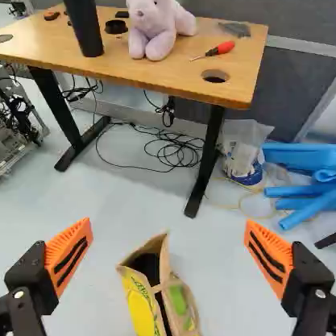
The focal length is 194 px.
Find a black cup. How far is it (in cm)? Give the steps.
Pixel: (81, 21)
Endpoints: (71, 23), (97, 14)
Apparent size = √((97 − 71)² + (23 − 14)²) = 28 px
Actual size ≈ 6.9 cm
Distance = focal length × actual size ÷ apparent size = 194 × 6.9 ÷ 28 = 47.8 cm
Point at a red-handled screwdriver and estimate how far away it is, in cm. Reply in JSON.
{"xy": [218, 48], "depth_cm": 61.9}
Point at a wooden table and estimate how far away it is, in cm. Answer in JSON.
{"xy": [40, 48], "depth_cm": 60.2}
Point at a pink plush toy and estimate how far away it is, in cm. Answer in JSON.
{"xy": [150, 18], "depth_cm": 52.4}
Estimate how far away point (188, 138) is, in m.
1.337
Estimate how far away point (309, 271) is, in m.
0.118
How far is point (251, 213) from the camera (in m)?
1.033
